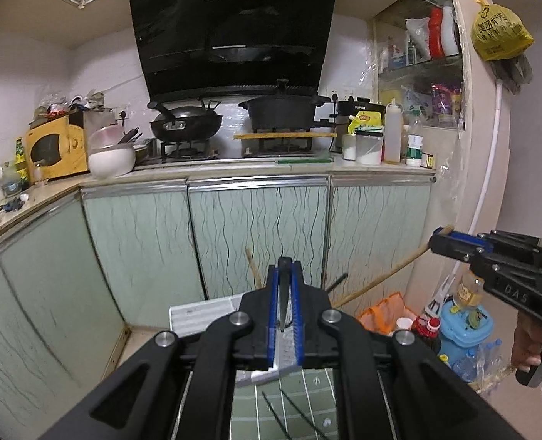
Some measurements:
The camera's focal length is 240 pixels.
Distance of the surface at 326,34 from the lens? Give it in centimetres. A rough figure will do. 79
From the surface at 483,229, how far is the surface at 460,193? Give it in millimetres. 203
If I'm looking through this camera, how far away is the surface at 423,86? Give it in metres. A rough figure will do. 0.75
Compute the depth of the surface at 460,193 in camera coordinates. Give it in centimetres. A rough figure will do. 60
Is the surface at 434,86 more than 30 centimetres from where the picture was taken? Yes
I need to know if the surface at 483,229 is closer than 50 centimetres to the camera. No
